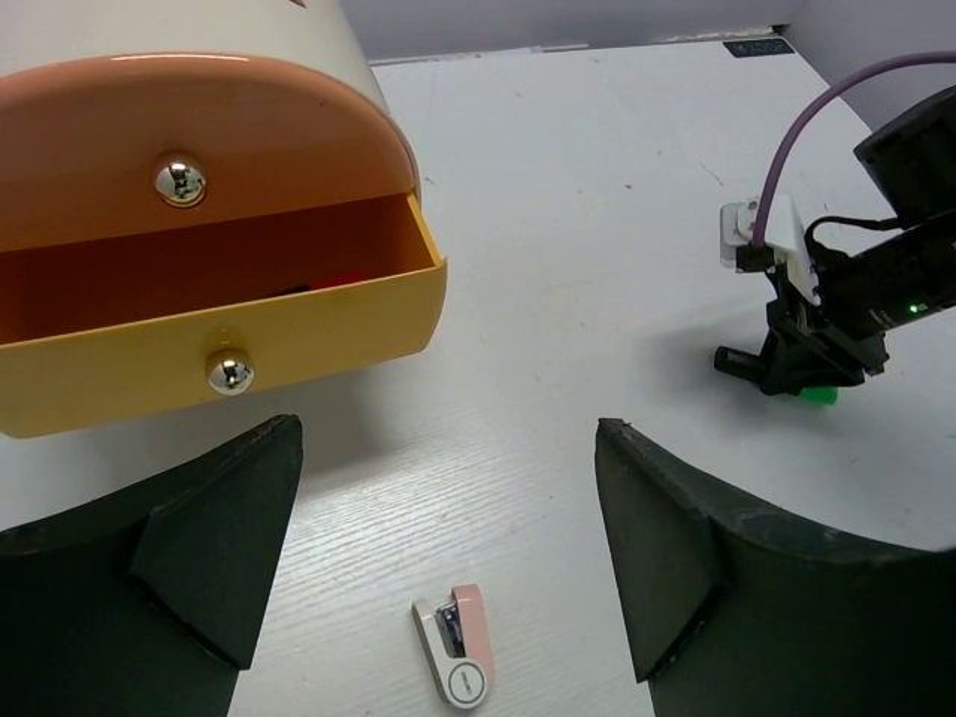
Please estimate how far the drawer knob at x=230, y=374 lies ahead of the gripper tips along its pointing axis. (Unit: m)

0.087 m

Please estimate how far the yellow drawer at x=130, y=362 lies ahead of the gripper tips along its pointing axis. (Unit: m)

0.083 m

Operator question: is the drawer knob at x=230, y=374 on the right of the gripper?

No

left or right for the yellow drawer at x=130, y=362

Left

